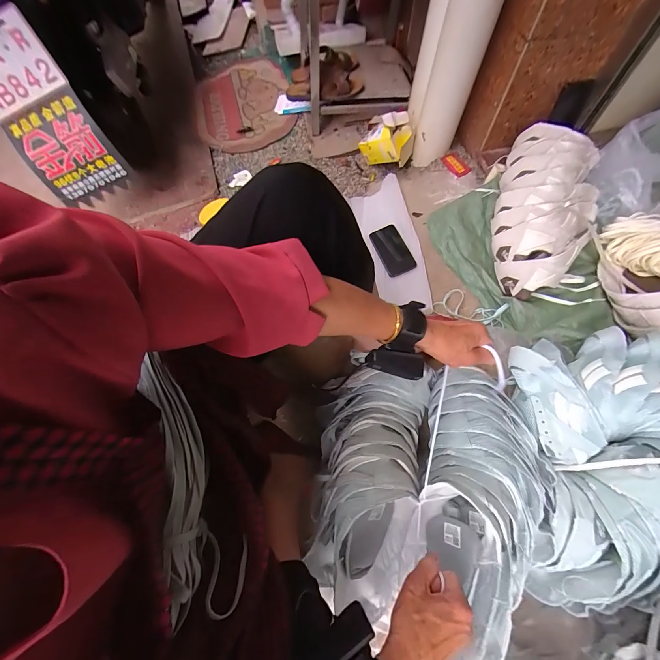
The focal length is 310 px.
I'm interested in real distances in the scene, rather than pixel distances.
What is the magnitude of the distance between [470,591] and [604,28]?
106.0cm

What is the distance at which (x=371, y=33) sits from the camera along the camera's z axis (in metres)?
1.299

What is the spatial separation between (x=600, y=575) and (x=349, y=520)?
37.5 centimetres

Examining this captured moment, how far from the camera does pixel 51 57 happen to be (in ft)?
2.070

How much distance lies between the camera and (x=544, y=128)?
670 millimetres

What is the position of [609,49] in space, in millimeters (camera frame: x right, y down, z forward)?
(612, -613, 672)

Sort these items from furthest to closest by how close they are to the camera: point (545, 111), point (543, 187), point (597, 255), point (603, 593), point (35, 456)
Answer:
point (545, 111) > point (597, 255) > point (543, 187) > point (603, 593) > point (35, 456)

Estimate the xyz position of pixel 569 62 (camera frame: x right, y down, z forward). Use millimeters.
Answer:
(530, -593, 680)

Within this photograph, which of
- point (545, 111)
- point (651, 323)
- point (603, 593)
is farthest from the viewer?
point (545, 111)

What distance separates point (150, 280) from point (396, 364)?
0.942ft

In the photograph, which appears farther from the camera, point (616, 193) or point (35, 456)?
point (616, 193)

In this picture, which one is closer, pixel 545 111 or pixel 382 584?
pixel 382 584

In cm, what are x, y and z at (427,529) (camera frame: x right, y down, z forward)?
(14.7, 29.9, 46.1)

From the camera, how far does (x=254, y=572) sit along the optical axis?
308 millimetres

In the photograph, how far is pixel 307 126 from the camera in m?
1.091

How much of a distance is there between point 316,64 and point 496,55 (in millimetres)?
580

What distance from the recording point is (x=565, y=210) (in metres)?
0.605

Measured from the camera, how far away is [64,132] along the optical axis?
71.9 centimetres

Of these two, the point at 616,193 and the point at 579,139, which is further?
the point at 616,193

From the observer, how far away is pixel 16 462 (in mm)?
149

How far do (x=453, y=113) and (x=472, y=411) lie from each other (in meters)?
0.803

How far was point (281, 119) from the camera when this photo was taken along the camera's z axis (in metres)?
1.128

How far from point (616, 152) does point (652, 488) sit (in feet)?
2.471
